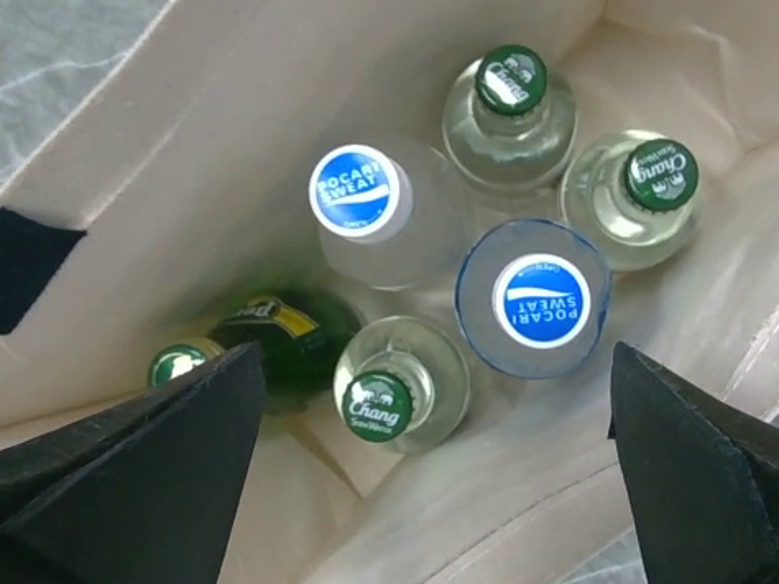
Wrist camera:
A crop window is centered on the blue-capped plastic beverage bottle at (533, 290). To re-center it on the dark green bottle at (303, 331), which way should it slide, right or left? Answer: left
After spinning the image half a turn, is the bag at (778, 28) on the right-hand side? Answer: no
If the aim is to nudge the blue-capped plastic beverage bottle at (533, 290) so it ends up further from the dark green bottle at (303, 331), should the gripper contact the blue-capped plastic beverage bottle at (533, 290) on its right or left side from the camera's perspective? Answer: left
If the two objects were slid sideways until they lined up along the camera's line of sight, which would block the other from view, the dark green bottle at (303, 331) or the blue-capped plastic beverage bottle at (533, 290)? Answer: the blue-capped plastic beverage bottle
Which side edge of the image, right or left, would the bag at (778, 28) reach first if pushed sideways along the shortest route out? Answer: right
